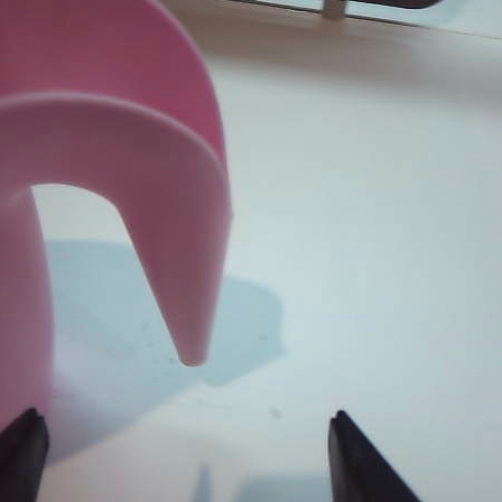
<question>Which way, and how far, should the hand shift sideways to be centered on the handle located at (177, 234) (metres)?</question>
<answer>Probably 0.010 metres to the left.</answer>
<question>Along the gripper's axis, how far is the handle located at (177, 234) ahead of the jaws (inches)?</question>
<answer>Approximately 2.6 inches.</answer>
